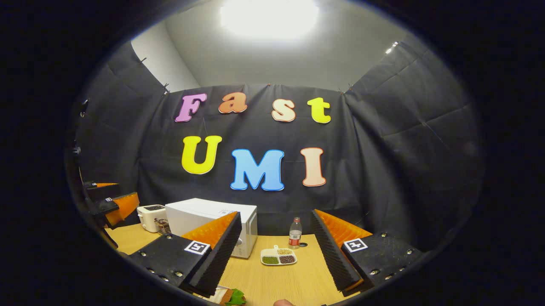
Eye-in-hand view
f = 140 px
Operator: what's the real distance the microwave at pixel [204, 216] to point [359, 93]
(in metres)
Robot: approx. 1.300 metres
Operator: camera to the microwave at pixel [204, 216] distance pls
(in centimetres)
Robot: approx. 43.7 centimetres
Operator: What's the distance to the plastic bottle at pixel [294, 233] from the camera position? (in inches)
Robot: approx. 21.7 inches
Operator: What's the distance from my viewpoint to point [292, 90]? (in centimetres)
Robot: approx. 102.8 centimetres
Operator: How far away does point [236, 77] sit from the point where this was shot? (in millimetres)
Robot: approx. 2101 millimetres
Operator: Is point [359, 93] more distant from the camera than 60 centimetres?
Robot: yep
